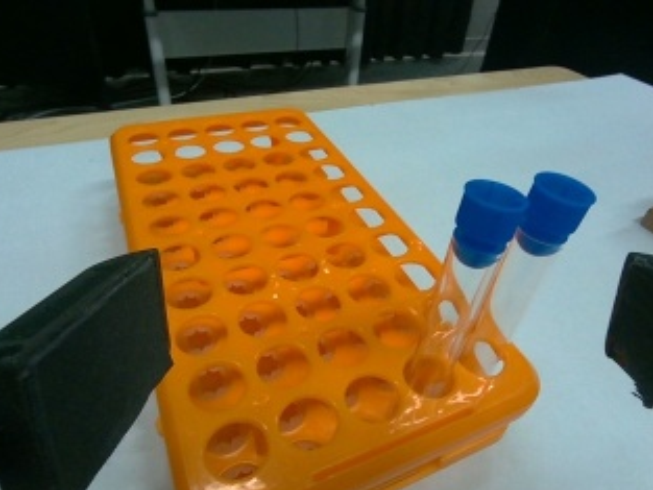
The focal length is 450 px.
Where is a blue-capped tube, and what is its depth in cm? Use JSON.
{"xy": [493, 205], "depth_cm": 11.2}
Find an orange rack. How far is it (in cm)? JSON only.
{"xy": [299, 267], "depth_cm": 19.7}
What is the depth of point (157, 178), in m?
0.243
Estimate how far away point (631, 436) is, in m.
0.201
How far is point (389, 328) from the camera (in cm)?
17.6
